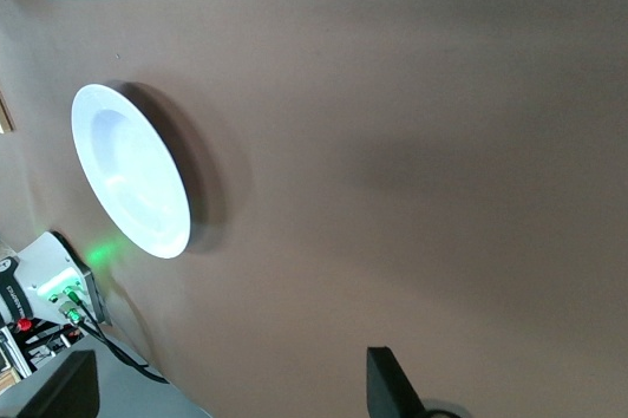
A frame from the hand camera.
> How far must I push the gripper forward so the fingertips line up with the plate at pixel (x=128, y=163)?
Estimated 41.6 cm.
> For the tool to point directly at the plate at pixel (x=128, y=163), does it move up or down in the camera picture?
Should be up.
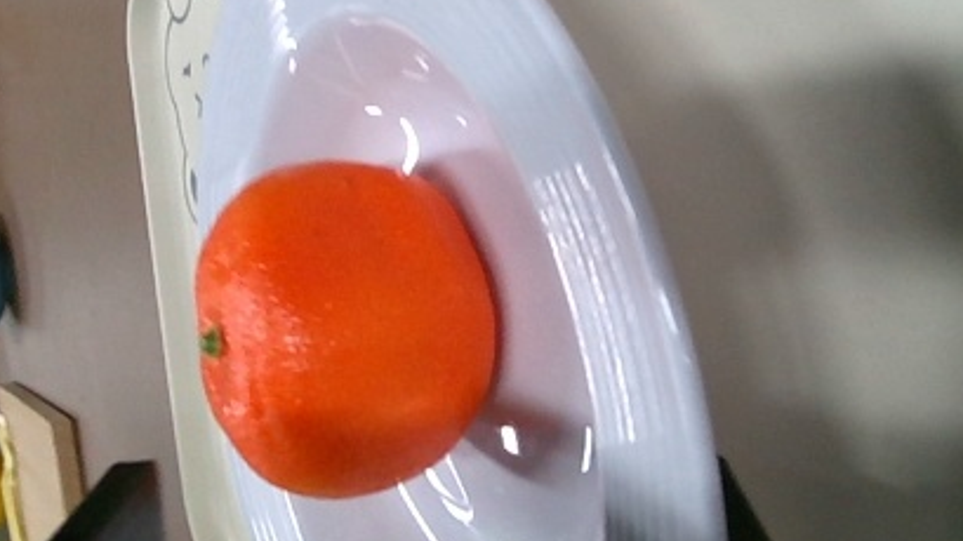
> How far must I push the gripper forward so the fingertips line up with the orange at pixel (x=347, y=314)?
Estimated 1.1 cm.
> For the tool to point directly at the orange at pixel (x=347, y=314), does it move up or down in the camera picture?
Should be up.
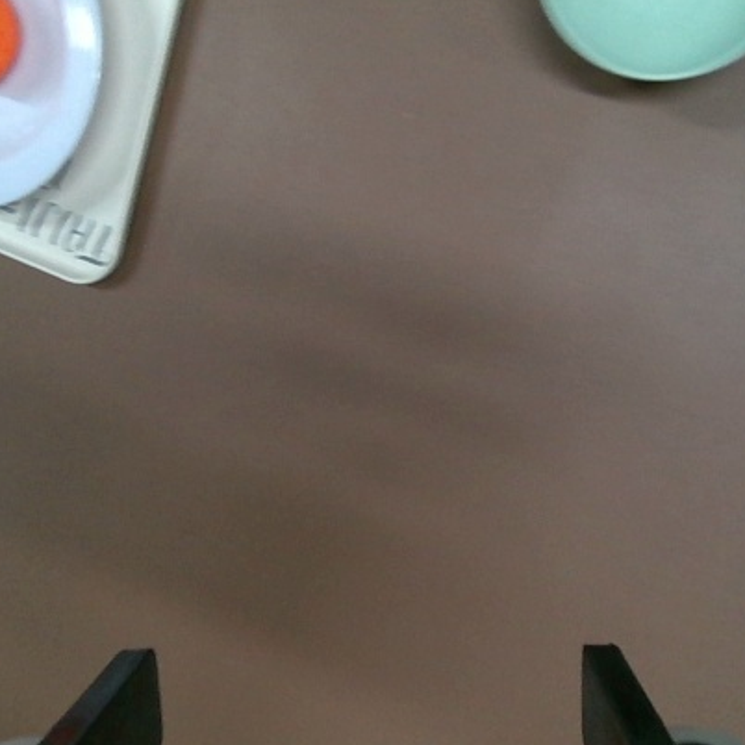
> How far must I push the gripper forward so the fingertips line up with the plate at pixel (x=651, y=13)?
Estimated 26.8 cm.
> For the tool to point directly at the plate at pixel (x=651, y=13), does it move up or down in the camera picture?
Should be up.
